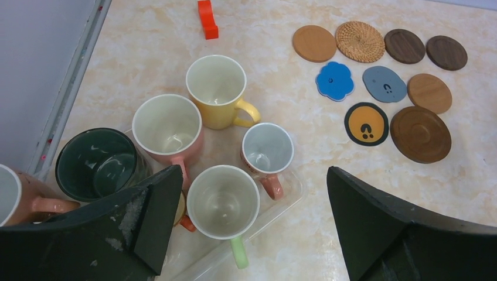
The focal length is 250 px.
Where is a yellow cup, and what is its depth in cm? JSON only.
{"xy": [216, 77], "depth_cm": 38.6}
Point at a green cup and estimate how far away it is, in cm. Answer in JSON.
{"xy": [102, 165], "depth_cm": 36.5}
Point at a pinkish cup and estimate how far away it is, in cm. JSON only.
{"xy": [168, 131], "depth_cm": 39.0}
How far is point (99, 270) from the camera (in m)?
0.071
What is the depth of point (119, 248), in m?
0.081
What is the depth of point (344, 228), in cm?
11.9
